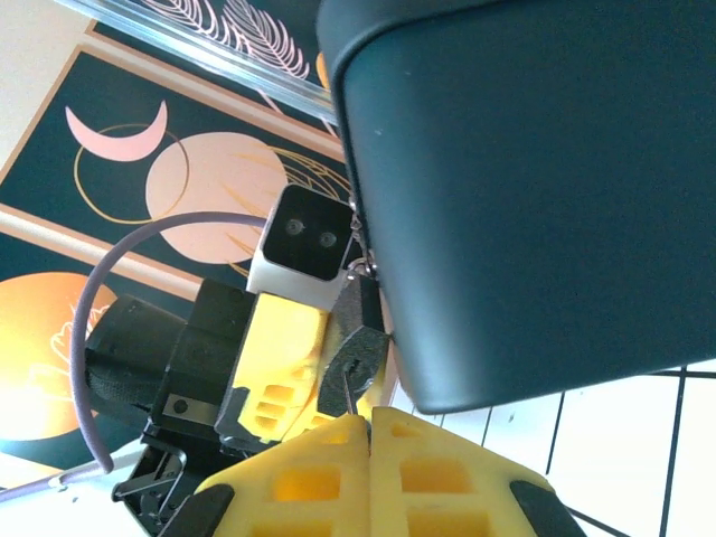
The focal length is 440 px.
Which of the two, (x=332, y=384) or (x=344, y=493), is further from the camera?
(x=332, y=384)

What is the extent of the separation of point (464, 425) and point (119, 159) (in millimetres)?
707

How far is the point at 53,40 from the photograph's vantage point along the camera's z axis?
782 mm

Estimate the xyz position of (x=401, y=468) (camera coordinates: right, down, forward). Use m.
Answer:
(0.007, 0.030, 0.068)

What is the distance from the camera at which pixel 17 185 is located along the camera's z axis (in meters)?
0.721

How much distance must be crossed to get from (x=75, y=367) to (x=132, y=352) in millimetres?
29

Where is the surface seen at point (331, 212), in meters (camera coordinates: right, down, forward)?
(-0.013, -0.031, 0.228)

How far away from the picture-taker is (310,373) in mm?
139

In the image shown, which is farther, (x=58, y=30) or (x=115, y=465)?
(x=58, y=30)

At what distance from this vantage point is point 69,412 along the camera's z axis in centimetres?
68.1

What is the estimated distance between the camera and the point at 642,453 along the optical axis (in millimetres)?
266

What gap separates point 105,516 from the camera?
272 mm

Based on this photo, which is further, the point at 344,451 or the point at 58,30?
the point at 58,30

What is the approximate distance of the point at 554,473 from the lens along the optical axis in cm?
32.9

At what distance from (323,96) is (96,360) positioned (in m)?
0.723

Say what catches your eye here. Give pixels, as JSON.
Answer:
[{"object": "key", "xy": [350, 398]}]

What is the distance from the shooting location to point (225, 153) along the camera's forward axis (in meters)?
0.814

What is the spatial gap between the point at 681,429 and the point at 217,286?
0.267 meters
